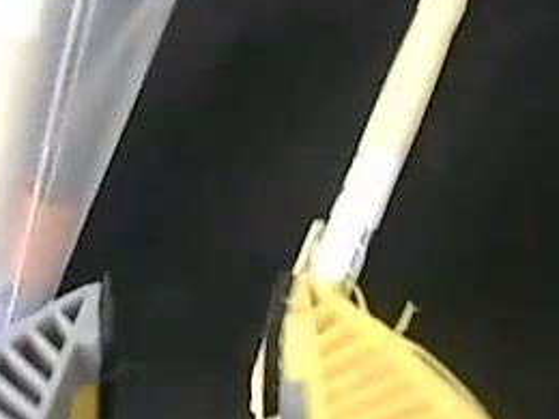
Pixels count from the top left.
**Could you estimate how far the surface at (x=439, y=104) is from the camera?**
Around 267 mm.

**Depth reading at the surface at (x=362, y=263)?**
Around 250 mm.

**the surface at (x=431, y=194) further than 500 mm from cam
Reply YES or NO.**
NO.

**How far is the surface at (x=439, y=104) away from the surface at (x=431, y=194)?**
Around 29 mm.

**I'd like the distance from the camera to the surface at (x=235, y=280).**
Around 264 mm.

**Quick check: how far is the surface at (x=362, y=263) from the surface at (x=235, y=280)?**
Around 36 mm.

